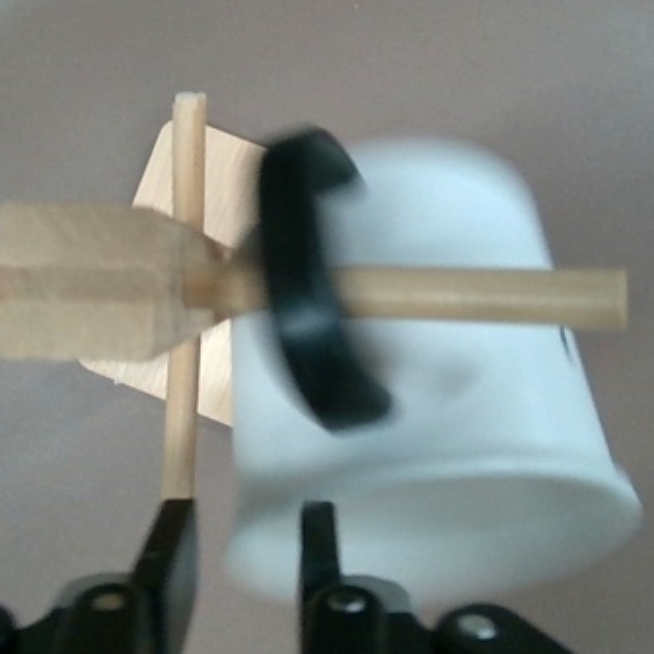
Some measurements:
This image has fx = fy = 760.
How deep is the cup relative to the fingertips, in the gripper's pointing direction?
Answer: Close to 0.036 metres.
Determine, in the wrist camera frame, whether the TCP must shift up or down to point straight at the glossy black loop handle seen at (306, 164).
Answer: Nudge it up.
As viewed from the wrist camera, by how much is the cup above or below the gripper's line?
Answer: 0.004 metres up in the wrist view.
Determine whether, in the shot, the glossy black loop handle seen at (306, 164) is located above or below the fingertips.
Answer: In the shot, the glossy black loop handle seen at (306, 164) is above the fingertips.
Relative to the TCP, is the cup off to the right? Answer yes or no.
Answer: yes
